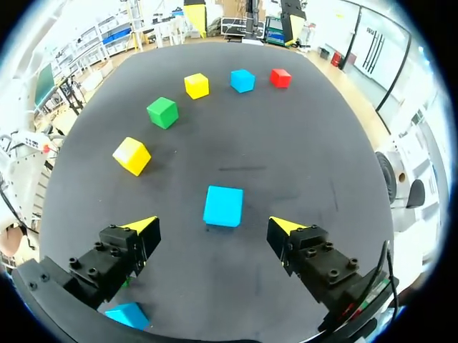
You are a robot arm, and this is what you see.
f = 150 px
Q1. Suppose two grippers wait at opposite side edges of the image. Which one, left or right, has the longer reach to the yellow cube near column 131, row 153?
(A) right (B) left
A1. A

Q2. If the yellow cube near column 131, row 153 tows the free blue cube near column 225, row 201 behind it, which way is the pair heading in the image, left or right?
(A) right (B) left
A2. B

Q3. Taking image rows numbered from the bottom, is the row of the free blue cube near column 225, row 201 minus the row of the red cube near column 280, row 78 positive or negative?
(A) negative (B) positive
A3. A

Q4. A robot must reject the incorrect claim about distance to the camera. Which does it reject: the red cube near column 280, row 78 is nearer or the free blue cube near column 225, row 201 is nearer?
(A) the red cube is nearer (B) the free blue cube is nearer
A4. A

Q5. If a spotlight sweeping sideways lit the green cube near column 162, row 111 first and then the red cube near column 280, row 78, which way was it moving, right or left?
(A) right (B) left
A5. A

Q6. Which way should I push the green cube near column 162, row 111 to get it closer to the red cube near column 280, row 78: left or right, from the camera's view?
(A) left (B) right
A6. B

